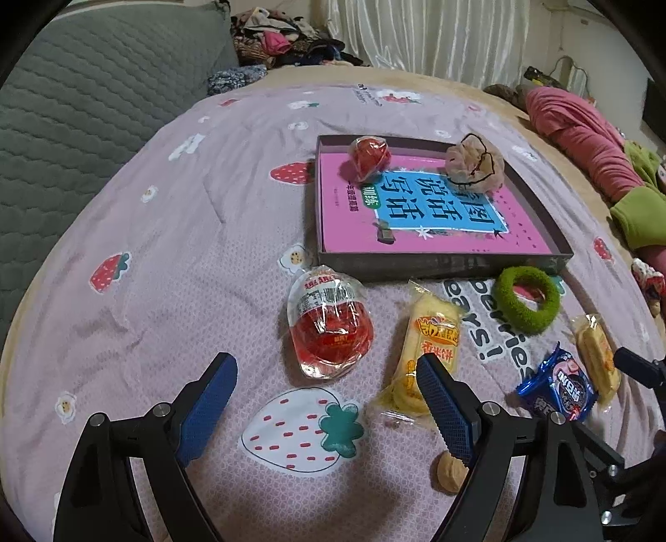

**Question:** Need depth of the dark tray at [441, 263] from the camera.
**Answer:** 20.8 centimetres.

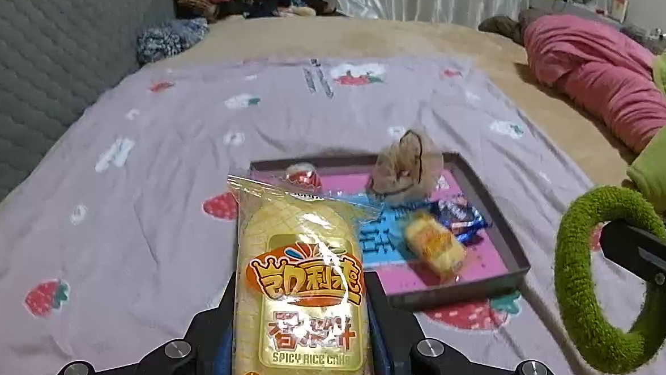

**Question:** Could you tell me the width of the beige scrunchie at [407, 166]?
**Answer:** 8.8 centimetres.

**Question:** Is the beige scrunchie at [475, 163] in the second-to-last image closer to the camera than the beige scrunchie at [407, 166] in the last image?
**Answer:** Yes.

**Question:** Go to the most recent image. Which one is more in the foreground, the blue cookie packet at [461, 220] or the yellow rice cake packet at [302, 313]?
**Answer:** The yellow rice cake packet.

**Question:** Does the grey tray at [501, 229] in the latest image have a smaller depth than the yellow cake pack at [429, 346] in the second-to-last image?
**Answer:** No.

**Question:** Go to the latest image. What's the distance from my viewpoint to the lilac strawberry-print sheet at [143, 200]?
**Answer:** 45.0 centimetres.

